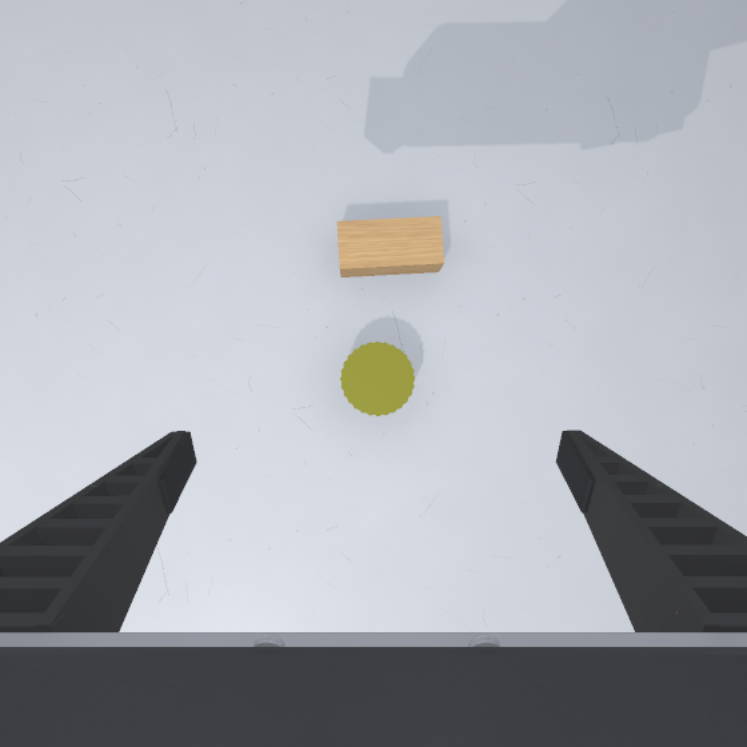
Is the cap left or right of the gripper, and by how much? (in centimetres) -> 0.2 to the right
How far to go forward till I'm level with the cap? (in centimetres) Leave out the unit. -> 17.8
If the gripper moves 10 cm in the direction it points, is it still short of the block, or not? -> Yep.
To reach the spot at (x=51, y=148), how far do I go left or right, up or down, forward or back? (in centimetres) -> 24.1 to the left; 5.9 up; 28.5 forward
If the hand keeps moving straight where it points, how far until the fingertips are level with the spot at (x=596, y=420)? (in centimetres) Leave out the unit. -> 19.1
